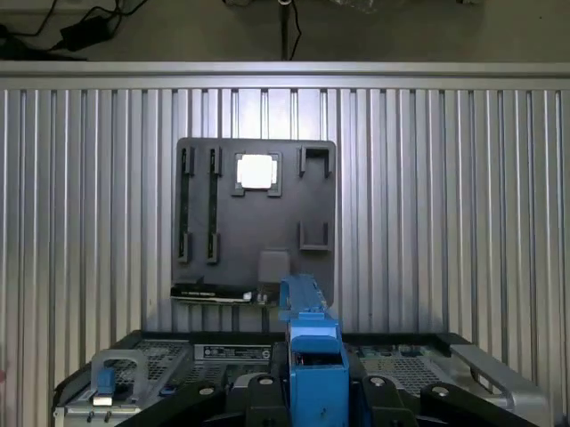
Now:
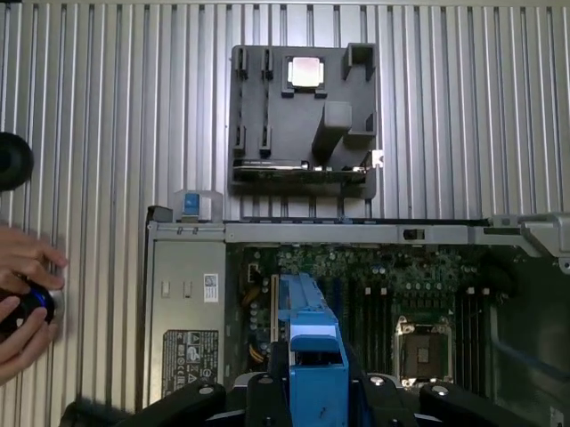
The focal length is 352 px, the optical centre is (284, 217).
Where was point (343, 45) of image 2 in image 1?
[301, 134]
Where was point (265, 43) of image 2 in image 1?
[215, 132]
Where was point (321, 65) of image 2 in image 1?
[274, 163]
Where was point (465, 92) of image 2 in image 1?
[434, 187]
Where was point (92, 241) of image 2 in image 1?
[31, 352]
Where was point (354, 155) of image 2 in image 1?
[309, 261]
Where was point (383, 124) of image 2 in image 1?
[343, 223]
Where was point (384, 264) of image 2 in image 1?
hidden
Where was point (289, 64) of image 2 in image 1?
[239, 163]
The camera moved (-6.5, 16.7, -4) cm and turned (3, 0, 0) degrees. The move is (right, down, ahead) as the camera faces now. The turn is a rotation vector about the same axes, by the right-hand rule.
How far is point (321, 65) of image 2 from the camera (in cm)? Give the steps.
Match in image 1: (274, 163)
Lens distortion: small
With the camera's turn undone = (274, 163) rotated by (-3, 0, 0) degrees = (274, 182)
Parallax in y = 182 − 65 = 117 px
Pixels from centre = 182 − 217 = -35 px
Depth = (focal length × move down − pixels from centre × move ahead) ÷ parallax = (352 × 16.7 − (-35) × (-4)) ÷ 117 = (5878.4 − 140) ÷ 117 = 5738.4 ÷ 117 = 49.0 cm
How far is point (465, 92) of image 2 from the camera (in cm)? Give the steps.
Match in image 1: (434, 187)
Lens distortion: small
With the camera's turn undone = (434, 187) rotated by (-3, 0, 0) degrees = (434, 205)
Parallax in y = 205 − 92 = 113 px
Pixels from centre = 205 − 217 = -12 px
Depth = (focal length × move down − pixels from centre × move ahead) ÷ parallax = (352 × 16.7 − (-12) × (-4)) ÷ 113 = (5878.4 − 48) ÷ 113 = 5830.4 ÷ 113 = 51.6 cm
